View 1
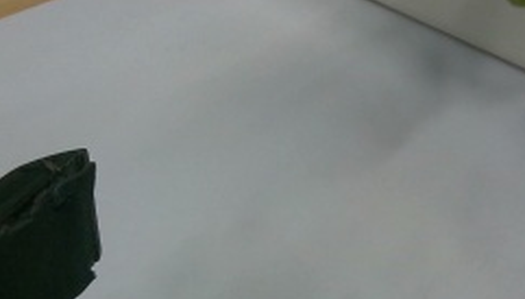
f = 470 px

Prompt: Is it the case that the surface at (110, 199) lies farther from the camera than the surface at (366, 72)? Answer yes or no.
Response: No.

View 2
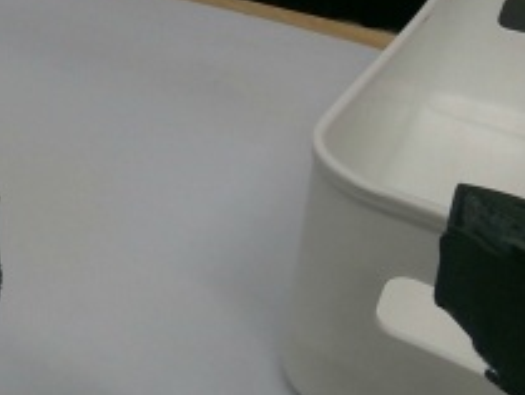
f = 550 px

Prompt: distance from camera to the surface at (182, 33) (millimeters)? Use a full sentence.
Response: The photo places the surface at (182, 33) at a depth of 439mm.

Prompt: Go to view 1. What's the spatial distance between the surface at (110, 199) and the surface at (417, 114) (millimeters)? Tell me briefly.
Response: The surface at (110, 199) and the surface at (417, 114) are 183mm apart.

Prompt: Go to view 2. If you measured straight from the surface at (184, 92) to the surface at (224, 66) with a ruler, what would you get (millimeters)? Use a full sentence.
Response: The distance of the surface at (184, 92) from the surface at (224, 66) is about 52mm.

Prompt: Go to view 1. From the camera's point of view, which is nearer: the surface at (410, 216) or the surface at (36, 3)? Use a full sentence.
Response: Comparing the surface at (410, 216) with the surface at (36, 3), the nearer to the camera is the surface at (410, 216).

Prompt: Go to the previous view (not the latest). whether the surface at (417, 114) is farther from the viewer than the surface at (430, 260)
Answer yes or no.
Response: Yes.

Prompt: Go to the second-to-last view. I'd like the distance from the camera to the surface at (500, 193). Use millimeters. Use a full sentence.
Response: In camera coordinates, the surface at (500, 193) has a depth of 245mm.

